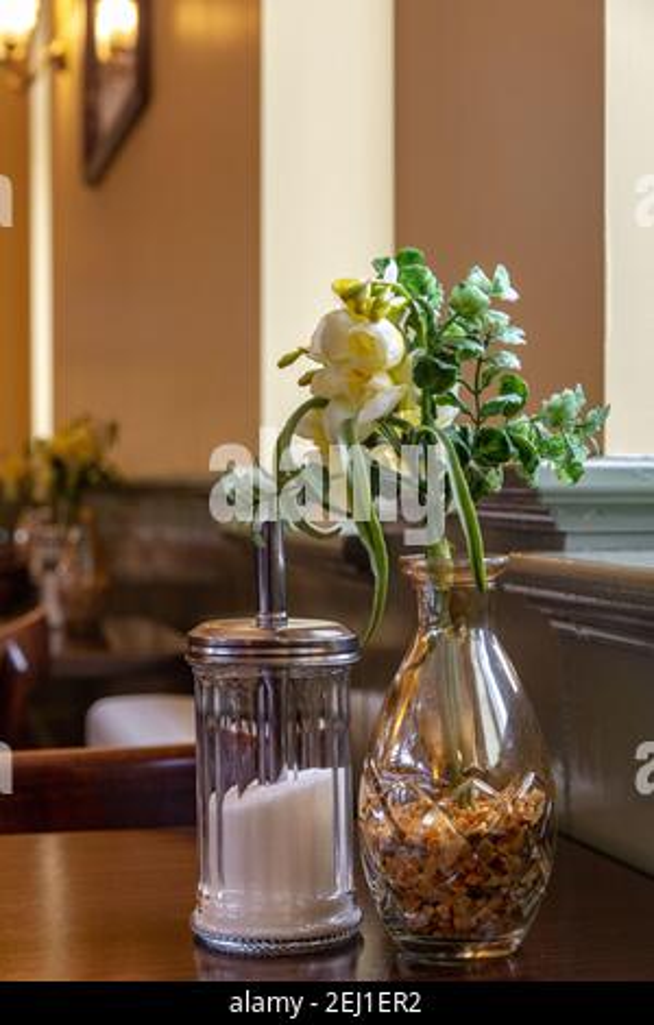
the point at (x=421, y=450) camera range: 42 inches
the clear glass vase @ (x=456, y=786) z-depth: 42 inches
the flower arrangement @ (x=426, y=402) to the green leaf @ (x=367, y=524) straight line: 2 inches
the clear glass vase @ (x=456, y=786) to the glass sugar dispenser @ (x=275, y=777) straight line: 4 inches
